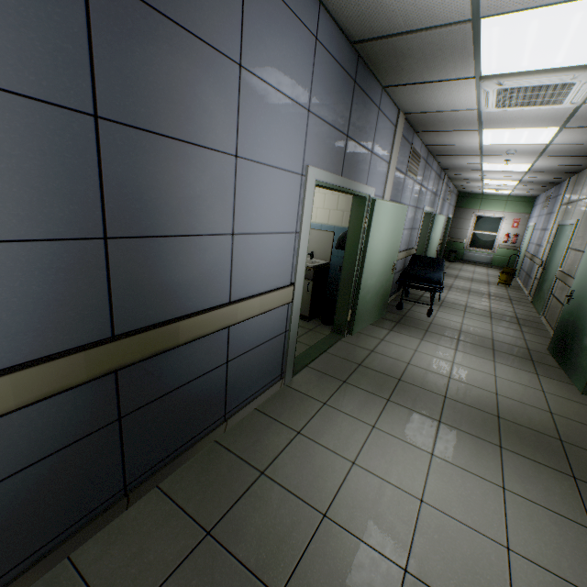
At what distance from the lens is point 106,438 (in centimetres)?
157

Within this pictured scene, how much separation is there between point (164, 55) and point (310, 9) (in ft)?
4.62

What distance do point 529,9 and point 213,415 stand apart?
368 centimetres

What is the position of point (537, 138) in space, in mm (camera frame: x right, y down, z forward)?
(3902, -2491, 4703)

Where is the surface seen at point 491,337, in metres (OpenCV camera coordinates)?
(3.50, 0.77, 5.19)

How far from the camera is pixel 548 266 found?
731 cm

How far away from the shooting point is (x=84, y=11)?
108 cm

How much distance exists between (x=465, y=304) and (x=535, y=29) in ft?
19.5

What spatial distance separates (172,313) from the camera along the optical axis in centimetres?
173

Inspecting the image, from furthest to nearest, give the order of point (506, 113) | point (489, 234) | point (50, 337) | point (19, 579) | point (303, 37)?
point (489, 234) > point (506, 113) > point (303, 37) > point (19, 579) > point (50, 337)

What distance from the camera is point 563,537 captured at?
6.18ft

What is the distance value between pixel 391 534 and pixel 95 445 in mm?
1780

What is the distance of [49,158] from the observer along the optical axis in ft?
3.59

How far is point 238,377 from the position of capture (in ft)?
8.05

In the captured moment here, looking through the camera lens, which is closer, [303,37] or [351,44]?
[303,37]

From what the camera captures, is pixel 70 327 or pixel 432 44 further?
pixel 432 44

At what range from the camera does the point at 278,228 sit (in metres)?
2.42

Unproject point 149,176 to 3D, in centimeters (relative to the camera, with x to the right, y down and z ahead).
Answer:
(-70, -57, 142)

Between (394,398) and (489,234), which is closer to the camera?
(394,398)

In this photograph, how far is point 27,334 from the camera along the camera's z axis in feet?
3.82

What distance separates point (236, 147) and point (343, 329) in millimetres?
3249

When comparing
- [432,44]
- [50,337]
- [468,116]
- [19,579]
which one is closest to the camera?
[50,337]

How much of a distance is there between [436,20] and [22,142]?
2.80 meters
